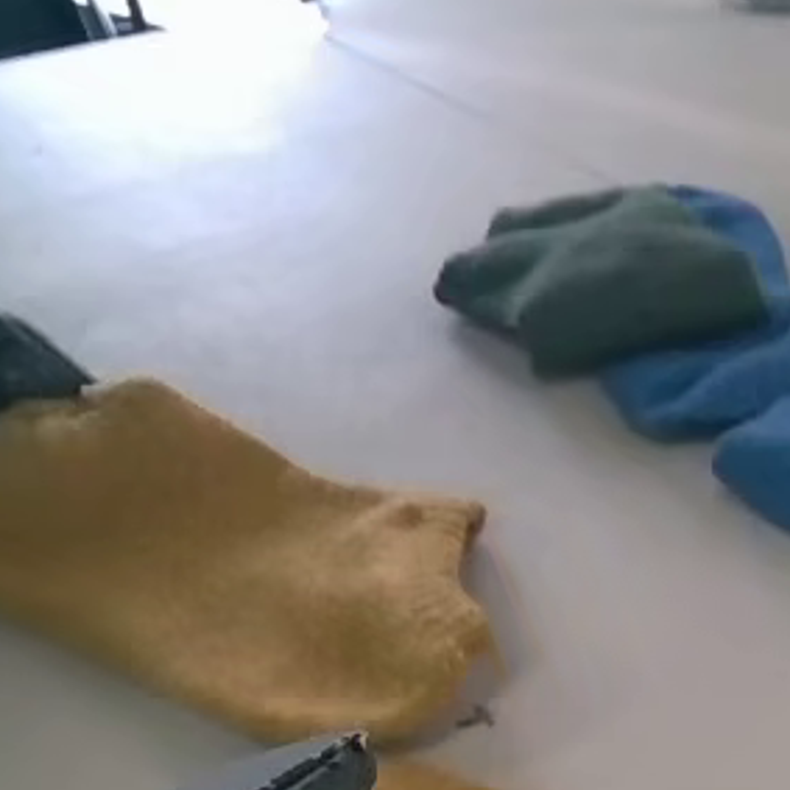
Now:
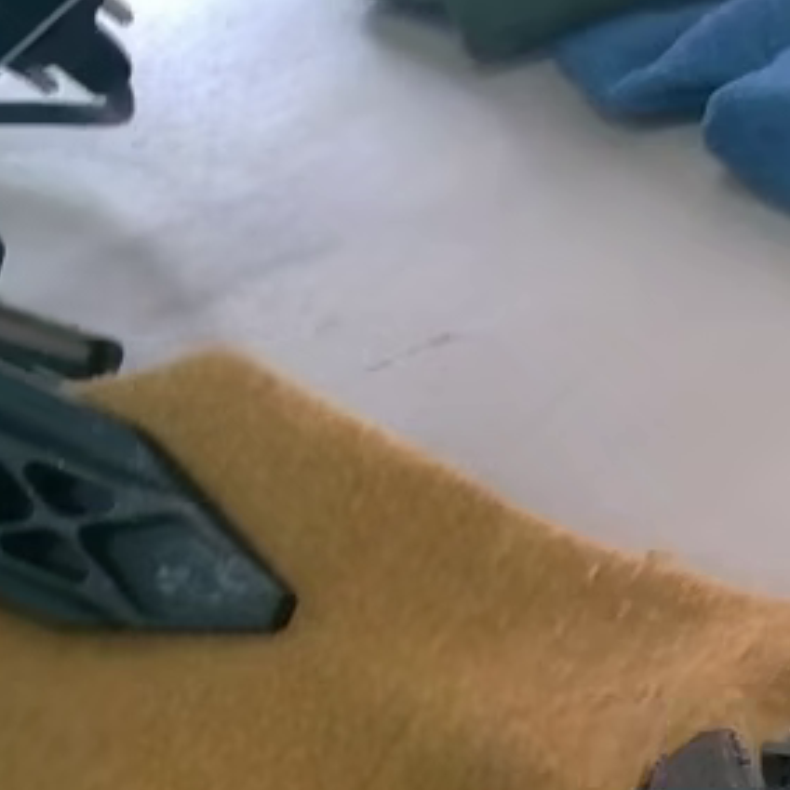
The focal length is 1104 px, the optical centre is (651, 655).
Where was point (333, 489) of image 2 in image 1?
moved
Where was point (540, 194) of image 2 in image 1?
[582, 490]
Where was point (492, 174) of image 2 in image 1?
[546, 470]
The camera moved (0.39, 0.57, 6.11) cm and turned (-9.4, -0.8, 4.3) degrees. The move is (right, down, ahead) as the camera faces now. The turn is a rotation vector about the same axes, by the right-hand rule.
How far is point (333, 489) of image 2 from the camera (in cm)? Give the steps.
Same point in image 1: it moved, so can't triangulate
Depth: about 14.1 cm
